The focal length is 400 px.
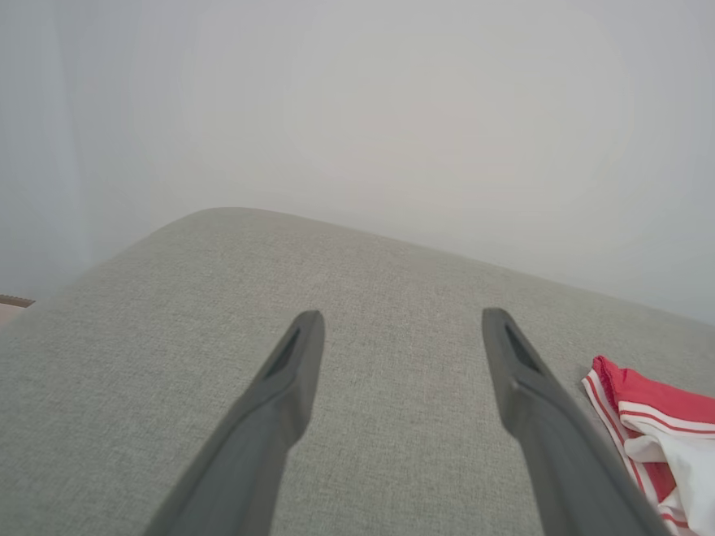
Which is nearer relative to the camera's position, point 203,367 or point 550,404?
point 550,404

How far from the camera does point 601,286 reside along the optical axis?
2.204ft

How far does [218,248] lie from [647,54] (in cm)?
60.8

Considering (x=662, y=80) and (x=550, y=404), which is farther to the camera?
(x=662, y=80)

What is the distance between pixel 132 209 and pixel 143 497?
2.316 feet

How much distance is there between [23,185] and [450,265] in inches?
28.61

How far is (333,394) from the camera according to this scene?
0.28 meters

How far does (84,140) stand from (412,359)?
2.460 feet

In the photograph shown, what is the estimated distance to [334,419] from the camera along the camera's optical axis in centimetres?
26.6

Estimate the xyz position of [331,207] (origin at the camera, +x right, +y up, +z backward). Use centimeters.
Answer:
(-4.6, 10.6, -71.5)

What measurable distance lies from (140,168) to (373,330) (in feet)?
2.05

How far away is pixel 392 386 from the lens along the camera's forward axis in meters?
0.29

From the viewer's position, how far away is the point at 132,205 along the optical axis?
0.81 meters

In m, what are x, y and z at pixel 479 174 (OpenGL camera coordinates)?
(0.197, 0.152, -0.627)

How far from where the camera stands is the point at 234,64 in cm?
63.3

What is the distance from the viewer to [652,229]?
0.61 m

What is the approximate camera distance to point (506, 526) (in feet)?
0.72

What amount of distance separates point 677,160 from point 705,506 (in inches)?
21.12

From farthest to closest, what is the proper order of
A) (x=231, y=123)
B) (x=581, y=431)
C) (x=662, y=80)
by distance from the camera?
1. (x=231, y=123)
2. (x=662, y=80)
3. (x=581, y=431)

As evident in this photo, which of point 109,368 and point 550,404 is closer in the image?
point 550,404

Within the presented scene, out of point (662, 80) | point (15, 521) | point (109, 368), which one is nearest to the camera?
point (15, 521)

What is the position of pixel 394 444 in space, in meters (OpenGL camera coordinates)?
(0.023, -0.111, -0.255)

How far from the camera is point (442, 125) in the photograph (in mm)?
605
